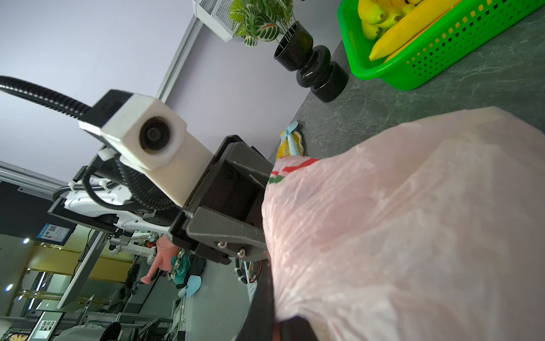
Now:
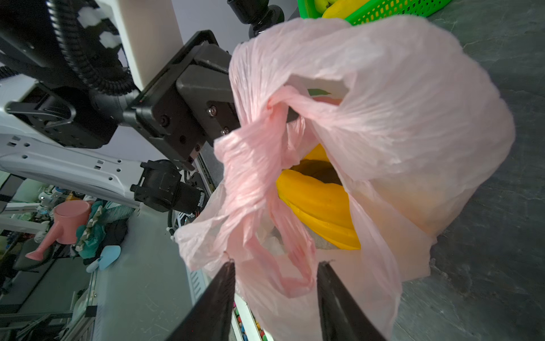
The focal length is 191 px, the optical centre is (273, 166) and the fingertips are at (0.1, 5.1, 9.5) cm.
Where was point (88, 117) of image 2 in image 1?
[164, 212]
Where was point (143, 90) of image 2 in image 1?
[184, 205]
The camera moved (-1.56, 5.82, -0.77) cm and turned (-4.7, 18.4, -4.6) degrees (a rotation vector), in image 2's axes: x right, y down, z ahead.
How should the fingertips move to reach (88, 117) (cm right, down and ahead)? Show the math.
In image 1: (164, 212)
Lens distortion: small, but non-square pixels can throw off triangulation
Estimated depth ≈ 16.9 cm
Right of the camera ≈ -16.4 cm
Down from the camera ≈ -4.0 cm
Offset = (right, down, depth) − fingertips = (-16.4, -4.0, 16.9) − (0.1, 5.1, 9.5) = (-16.5, -9.1, 7.4) cm
Would the fingertips close on that exact spot? no
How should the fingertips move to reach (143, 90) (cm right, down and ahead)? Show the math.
In image 1: (184, 205)
Lens distortion: small, but non-square pixels can throw off triangulation
Estimated depth ≈ 12.9 cm
Right of the camera ≈ -8.8 cm
Down from the camera ≈ -4.8 cm
Offset = (right, down, depth) − fingertips = (-8.8, -4.8, 12.9) − (0.1, 5.1, 9.5) = (-8.9, -9.9, 3.4) cm
Would the fingertips close on that exact spot? no
